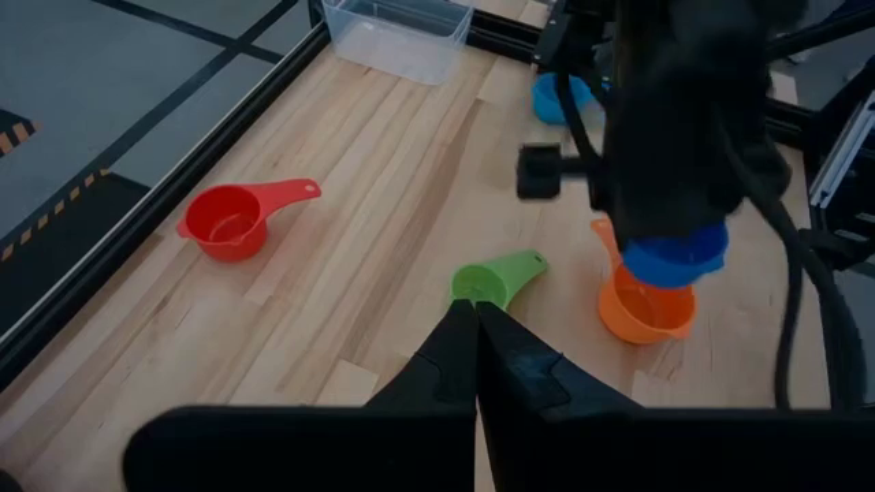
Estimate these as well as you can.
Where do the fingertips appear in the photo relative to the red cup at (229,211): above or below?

Below

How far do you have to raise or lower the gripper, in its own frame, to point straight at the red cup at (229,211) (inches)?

Down 2.6 inches

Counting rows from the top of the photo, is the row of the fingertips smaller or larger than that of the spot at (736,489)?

Smaller

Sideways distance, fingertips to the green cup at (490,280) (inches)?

Right 1.6 inches

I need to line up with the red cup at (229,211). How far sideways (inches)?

Left 9.4 inches

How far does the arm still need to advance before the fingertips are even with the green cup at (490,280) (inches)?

12.7 inches

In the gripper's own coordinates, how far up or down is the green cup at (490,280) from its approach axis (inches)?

Down 5.1 inches

